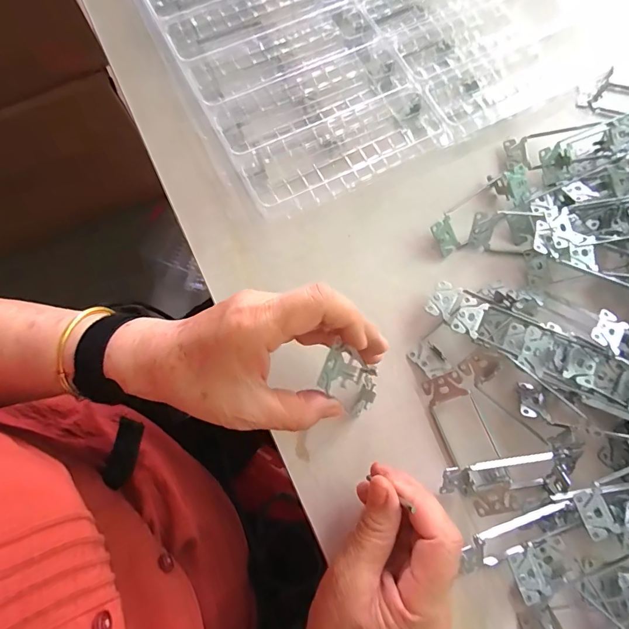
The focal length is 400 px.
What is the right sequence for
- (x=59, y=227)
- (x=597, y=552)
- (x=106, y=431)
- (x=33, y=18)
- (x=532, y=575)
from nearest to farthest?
1. (x=532, y=575)
2. (x=597, y=552)
3. (x=106, y=431)
4. (x=33, y=18)
5. (x=59, y=227)

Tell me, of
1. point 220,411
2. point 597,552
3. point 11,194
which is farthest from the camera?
point 11,194

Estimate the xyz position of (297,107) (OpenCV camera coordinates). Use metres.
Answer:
(-0.015, -0.183, 0.355)

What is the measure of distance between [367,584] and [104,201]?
1.15m

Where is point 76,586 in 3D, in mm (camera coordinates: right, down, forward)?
(-110, 125, 185)

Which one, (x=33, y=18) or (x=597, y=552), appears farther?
(x=33, y=18)

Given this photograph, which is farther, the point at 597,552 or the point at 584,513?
the point at 597,552

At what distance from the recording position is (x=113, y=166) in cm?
101.1

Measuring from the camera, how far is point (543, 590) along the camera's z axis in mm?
271

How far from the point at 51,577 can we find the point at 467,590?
0.885 ft

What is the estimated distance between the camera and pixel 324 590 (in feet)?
0.80

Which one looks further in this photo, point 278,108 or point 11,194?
point 11,194

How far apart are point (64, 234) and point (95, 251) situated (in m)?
0.09

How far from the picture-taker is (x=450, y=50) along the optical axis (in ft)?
1.24

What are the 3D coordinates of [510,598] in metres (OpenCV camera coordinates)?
(0.143, 0.208, 0.293)

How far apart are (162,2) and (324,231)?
27.1cm

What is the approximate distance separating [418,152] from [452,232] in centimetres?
7.5

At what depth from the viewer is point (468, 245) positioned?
0.36 metres

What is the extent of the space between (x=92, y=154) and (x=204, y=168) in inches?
30.79

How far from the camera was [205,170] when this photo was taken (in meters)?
0.36

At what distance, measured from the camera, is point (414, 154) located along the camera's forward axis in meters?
0.34

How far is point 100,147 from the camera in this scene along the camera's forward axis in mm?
950

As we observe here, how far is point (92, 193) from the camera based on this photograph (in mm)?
1059
